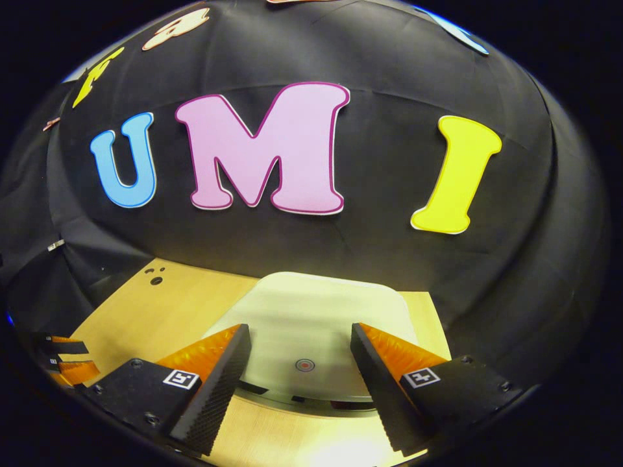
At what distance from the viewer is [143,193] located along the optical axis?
1.433 feet

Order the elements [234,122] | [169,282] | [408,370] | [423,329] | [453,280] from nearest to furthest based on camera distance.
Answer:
[408,370] < [234,122] < [423,329] < [453,280] < [169,282]

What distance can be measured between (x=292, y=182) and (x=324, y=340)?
32.3 centimetres

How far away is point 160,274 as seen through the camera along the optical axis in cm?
63.8

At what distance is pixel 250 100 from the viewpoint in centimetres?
29.9

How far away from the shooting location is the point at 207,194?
43.4 cm

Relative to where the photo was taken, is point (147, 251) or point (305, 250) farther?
point (147, 251)

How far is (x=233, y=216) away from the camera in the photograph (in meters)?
0.472

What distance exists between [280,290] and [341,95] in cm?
36.3

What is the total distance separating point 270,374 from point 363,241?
399 mm

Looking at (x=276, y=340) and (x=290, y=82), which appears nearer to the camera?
(x=276, y=340)

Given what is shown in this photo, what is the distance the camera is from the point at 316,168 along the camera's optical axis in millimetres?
375

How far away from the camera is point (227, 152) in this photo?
1.199 feet

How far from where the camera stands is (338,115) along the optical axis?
306 mm

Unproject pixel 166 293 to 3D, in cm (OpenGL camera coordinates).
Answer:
(-48.0, -22.4, -54.7)

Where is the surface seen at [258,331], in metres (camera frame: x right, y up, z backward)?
(-0.051, -0.109, -0.181)

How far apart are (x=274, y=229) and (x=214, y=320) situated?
1.062ft

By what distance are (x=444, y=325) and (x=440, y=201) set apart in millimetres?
627

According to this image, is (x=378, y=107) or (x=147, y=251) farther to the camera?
(x=147, y=251)

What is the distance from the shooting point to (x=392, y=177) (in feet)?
1.207

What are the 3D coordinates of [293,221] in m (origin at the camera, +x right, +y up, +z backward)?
(-0.039, 0.030, -0.464)

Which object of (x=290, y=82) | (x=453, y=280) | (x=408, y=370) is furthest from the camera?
(x=453, y=280)

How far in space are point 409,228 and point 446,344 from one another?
38.0 cm
